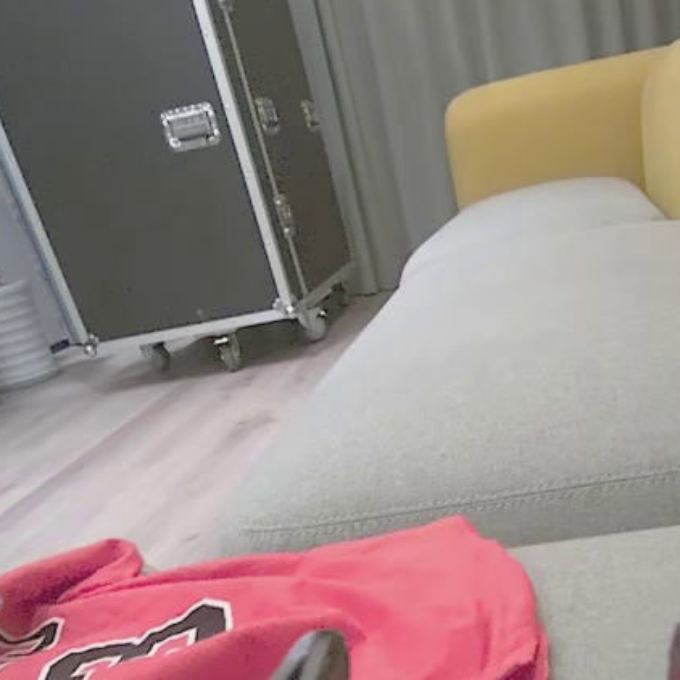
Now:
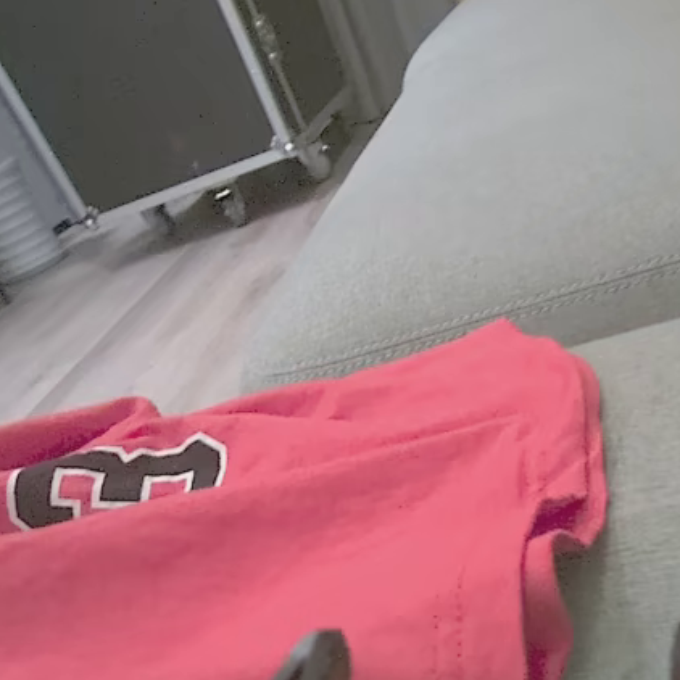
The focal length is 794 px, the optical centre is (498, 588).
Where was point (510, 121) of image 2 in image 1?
[488, 337]
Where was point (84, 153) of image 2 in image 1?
[92, 287]
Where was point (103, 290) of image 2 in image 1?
[90, 411]
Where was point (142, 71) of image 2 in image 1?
[165, 226]
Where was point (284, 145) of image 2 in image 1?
[285, 307]
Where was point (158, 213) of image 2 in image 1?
[156, 348]
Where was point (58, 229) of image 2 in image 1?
[56, 348]
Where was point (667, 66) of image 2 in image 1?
[625, 311]
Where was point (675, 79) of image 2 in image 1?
[630, 324]
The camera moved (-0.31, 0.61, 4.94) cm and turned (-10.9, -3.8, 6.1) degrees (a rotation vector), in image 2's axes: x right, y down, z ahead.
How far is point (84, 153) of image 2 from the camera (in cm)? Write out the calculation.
Same point in image 1: (92, 287)
Lens distortion: too large to triangulate
Depth ~ 224.8 cm
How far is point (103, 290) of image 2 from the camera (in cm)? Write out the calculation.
Same point in image 1: (90, 411)
Lens distortion: small
Corrected for the turn = (90, 411) rotated by (10.9, 3.8, -6.1) degrees = (109, 297)
Parallax in y = 297 - 290 = 7 px, too small to triangulate
Depth ~ 231.5 cm
